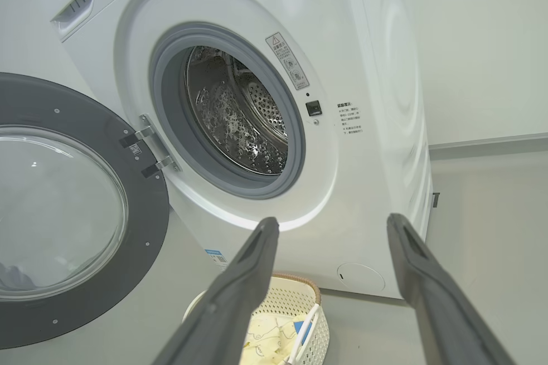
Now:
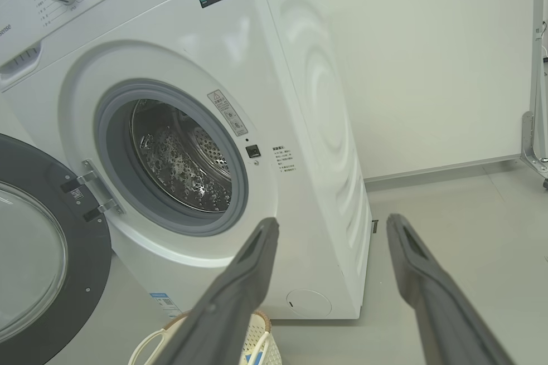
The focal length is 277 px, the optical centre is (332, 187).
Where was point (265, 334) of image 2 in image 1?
[315, 305]
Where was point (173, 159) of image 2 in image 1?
[228, 116]
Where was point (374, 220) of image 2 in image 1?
[435, 193]
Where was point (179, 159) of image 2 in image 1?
[234, 116]
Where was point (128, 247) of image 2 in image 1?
[184, 204]
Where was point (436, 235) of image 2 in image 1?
[509, 216]
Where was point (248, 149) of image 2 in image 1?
[309, 105]
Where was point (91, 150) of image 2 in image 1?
[148, 104]
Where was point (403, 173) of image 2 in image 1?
[472, 143]
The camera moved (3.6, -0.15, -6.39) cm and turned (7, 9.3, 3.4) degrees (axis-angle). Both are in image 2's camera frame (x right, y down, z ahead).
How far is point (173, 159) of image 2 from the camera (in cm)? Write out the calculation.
In image 1: (228, 116)
Lens distortion: small
Corrected for the turn = (228, 116) rotated by (-7, -9.3, -3.4) degrees = (173, 155)
Disparity in y = 155 - 159 = -4 px, too small to triangulate
Depth by eye ≈ 66.1 cm
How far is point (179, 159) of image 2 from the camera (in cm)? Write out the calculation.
In image 1: (234, 116)
Lens distortion: small
Corrected for the turn = (234, 116) rotated by (-7, -9.3, -3.4) degrees = (179, 155)
Disparity in y = 155 - 159 = -4 px, too small to triangulate
Depth by eye ≈ 66.9 cm
